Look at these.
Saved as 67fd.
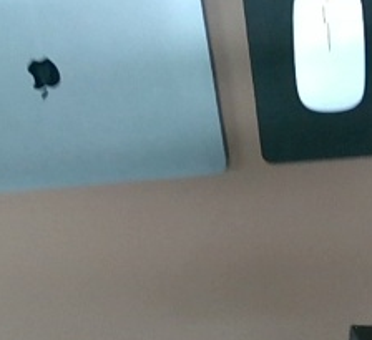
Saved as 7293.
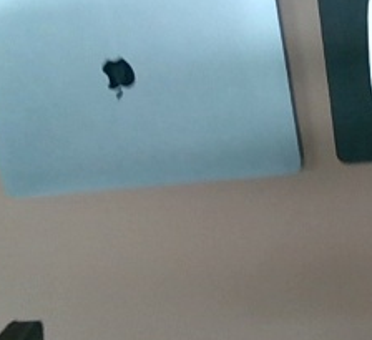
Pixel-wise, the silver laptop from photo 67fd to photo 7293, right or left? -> Right
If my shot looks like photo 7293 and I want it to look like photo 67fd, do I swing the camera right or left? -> Right
